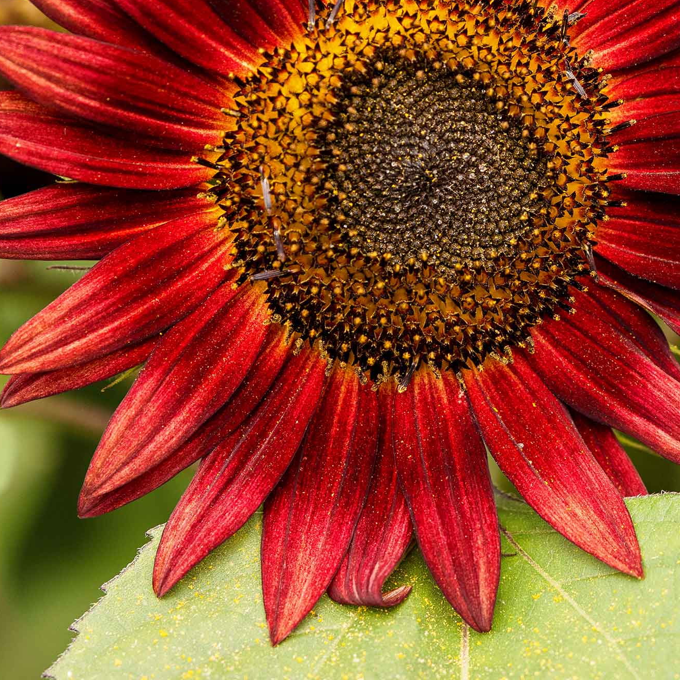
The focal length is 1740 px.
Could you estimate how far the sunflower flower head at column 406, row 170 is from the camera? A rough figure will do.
Maybe 26 centimeters.

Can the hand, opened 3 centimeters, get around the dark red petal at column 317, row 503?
Yes

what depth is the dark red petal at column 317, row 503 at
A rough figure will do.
Roughly 25 centimeters from the viewpoint.

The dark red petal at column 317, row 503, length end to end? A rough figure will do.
Probably 4 centimeters.

